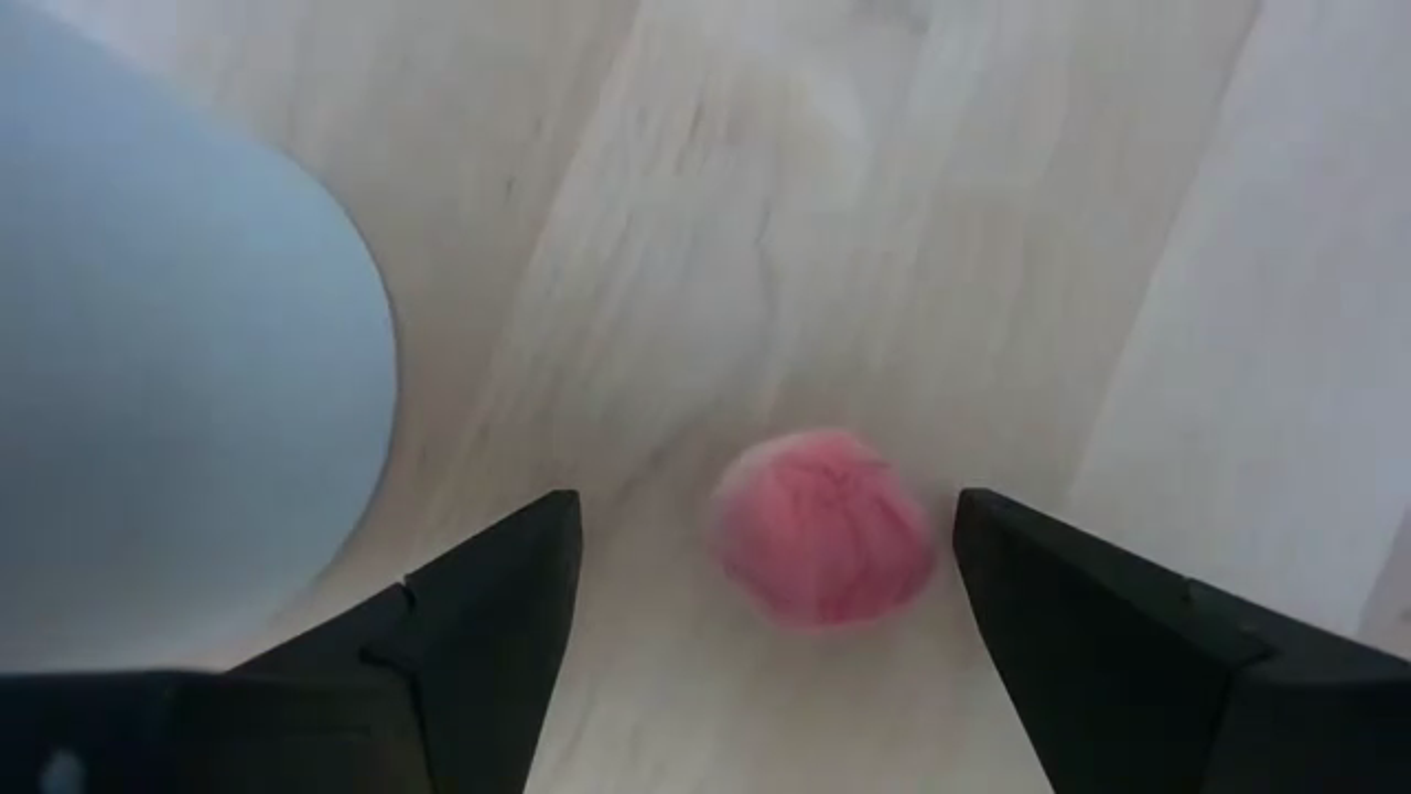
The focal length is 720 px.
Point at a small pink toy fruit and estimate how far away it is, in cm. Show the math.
Location: (823, 526)
Endpoints: (742, 454), (895, 607)
Size in the image = √((895 − 742)² + (607 − 454)²) = 216 px
Physical size ≈ 3.3 cm
Depth = focal length × physical size / size in the image = 720 × 3.3 / 216 = 11.0 cm
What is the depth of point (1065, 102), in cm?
11.2
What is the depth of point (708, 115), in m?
0.116
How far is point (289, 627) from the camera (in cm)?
11.8
